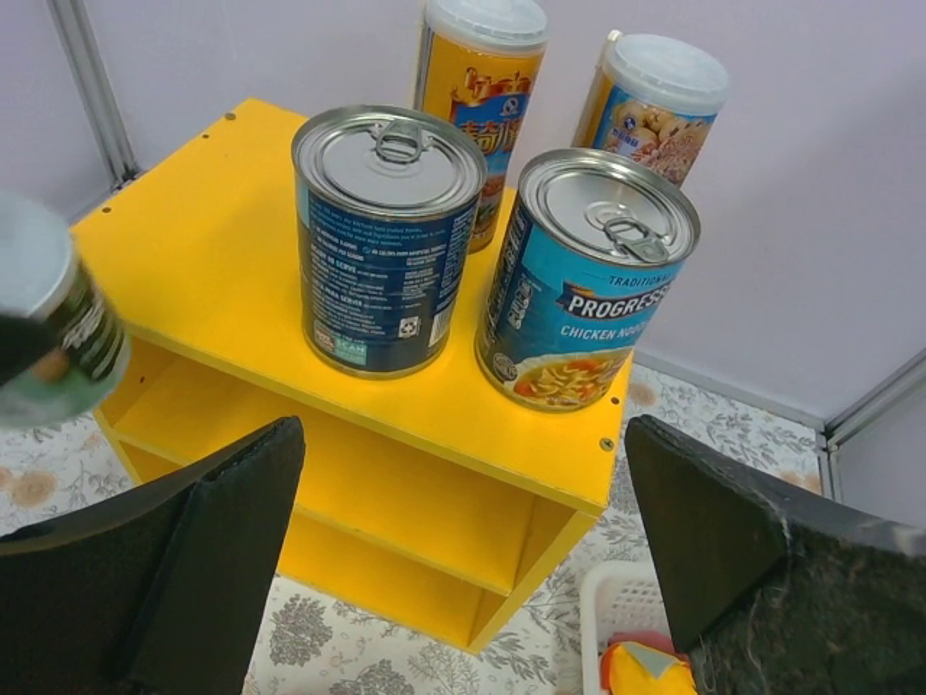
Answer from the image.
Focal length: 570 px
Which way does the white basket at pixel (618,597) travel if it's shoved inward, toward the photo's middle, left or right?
left
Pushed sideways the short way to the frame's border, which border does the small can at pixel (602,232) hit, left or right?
right
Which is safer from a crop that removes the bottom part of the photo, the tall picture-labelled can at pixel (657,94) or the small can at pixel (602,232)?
the tall picture-labelled can
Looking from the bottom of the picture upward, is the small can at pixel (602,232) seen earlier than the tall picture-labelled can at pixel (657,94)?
yes
